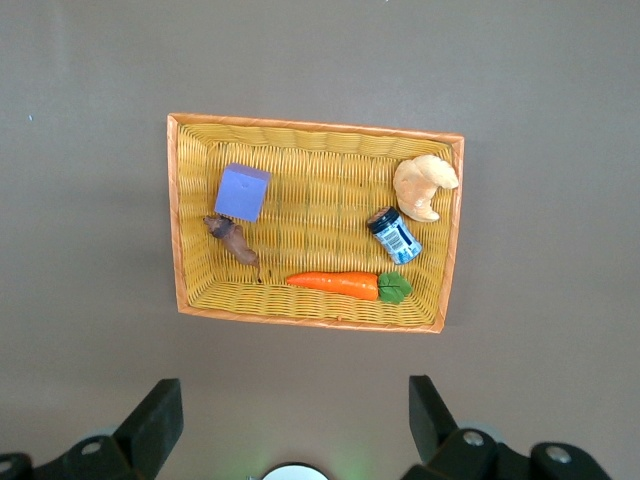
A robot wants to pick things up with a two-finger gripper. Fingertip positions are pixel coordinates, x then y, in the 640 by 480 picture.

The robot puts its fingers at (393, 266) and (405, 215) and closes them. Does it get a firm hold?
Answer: No

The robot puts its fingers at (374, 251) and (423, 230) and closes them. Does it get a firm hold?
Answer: Yes

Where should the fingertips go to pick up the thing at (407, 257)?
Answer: [[378, 256], [417, 225]]

